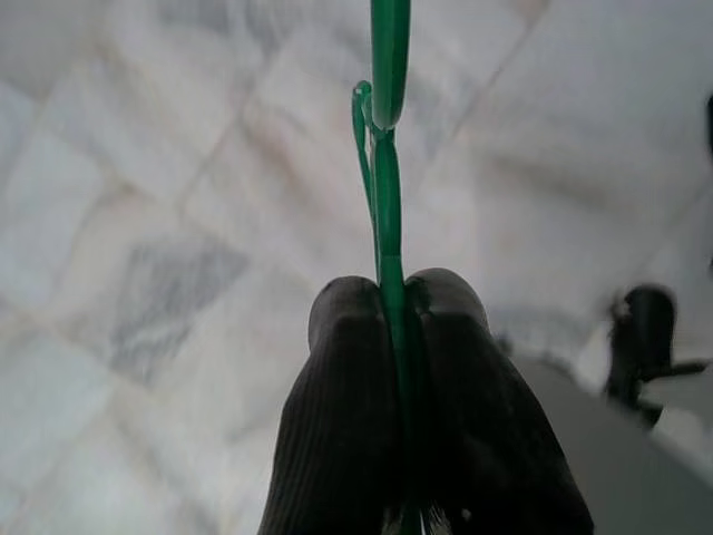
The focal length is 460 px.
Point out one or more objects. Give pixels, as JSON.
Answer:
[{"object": "green hanger", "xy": [384, 168]}]

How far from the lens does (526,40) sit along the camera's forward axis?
640mm

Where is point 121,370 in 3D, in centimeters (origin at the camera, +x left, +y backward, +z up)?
(35.9, -68.1, -15.5)

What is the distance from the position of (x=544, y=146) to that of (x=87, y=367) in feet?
2.46

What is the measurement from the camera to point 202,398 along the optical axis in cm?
66.7

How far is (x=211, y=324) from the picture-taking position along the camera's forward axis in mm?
671

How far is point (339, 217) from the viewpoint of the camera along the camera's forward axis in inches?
25.86

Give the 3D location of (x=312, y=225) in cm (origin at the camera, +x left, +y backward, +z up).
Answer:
(6.9, -66.0, 6.1)

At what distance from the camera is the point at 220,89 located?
677mm

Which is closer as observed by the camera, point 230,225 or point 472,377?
point 472,377

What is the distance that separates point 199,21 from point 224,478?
2.244 ft

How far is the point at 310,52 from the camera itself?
666 mm

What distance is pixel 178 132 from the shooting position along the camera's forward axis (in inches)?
26.79

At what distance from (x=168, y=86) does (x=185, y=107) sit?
0.142 ft

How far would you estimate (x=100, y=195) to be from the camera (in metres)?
0.69

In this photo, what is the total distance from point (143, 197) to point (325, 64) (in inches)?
13.36

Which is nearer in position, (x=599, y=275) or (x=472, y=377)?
(x=472, y=377)
